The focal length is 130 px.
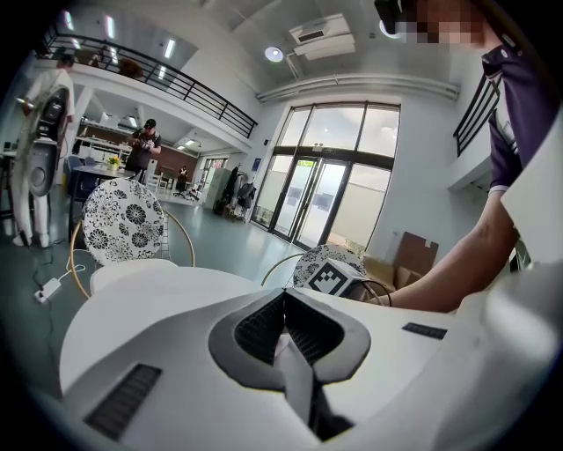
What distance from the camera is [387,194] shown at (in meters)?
2.12

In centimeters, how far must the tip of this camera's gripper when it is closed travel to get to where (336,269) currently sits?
12.0

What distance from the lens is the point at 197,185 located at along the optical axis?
4.92 meters

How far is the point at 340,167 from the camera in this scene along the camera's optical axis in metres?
2.92

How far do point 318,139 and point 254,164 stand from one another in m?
2.05

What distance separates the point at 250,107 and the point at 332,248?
521.2 centimetres

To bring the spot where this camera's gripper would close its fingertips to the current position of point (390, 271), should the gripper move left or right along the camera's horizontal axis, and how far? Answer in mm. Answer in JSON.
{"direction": "right", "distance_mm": 1573}

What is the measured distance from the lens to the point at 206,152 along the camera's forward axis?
4.93m

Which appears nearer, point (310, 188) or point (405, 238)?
point (405, 238)

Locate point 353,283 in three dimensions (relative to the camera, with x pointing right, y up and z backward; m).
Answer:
(0.104, -0.087, -0.175)

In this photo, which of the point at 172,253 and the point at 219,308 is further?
the point at 172,253

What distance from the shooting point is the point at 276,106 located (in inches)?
143.83

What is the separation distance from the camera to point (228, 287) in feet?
1.12

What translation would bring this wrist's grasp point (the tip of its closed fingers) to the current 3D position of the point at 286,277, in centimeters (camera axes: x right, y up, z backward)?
(3.7, -70.2, -168.6)

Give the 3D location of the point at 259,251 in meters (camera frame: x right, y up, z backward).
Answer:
(-0.439, -0.514, -2.468)

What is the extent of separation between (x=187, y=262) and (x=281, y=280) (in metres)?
1.22

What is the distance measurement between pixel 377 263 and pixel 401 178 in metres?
1.71

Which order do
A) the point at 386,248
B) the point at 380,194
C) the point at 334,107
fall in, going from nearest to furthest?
the point at 386,248
the point at 380,194
the point at 334,107

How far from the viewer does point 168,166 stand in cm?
412.0

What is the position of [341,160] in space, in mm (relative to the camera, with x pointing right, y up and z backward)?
(1406, 1529, -2863)

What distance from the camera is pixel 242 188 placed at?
345.1 cm

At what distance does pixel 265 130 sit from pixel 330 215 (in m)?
3.43

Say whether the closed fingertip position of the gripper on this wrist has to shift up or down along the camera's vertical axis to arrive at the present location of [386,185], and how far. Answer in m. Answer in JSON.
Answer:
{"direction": "up", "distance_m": 0.879}

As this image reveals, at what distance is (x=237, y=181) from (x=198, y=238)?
2.04 m

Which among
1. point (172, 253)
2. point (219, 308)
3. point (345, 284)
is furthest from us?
point (172, 253)

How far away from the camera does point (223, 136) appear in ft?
11.25

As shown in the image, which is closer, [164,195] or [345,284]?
[345,284]
